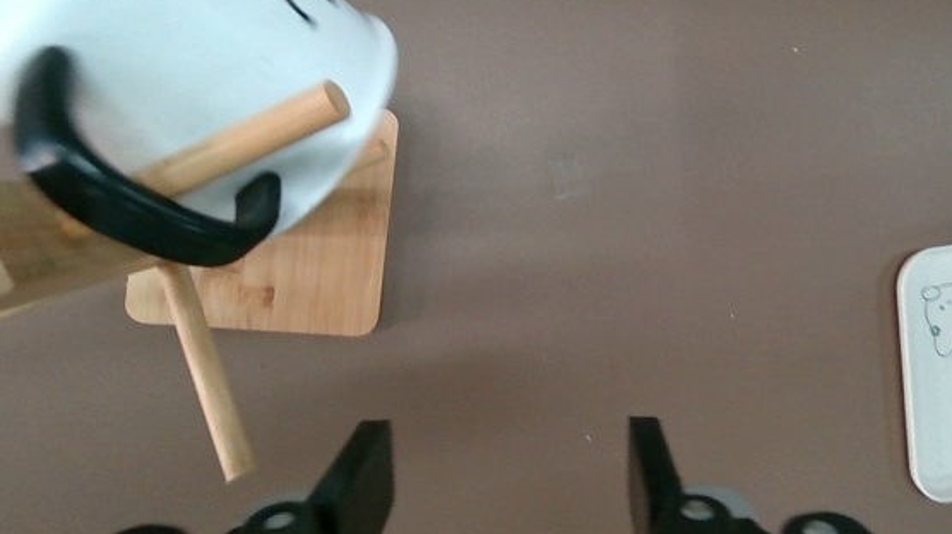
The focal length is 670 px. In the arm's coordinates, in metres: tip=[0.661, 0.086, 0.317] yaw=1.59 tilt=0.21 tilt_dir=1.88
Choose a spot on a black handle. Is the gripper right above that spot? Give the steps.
Black handle: at (96, 194)
Where the gripper would land: (453, 276)
Offset right in the picture ~ -0.087 m
Offset up in the picture ~ 0.067 m
Picture right, in the arm's axes = (cos(yaw), sin(yaw)) = (cos(1.59), sin(1.59)) = (-0.019, 1.000)
Picture up, in the arm's axes = (-sin(yaw), cos(yaw)) = (-1.000, -0.019)
Move = offset right * picture right + offset up * picture up = -0.087 * (-0.019, 1.000) + 0.067 * (-1.000, -0.019) = (-0.065, -0.088) m
New position = tip + move = (0.661, 0.086) + (-0.065, -0.088) = (0.596, -0.002) m
Length of the move = sqrt((-0.065)**2 + (-0.088)**2) = 0.109 m
Lined up (within 0.02 m)? 0.109 >= 0.02, so no
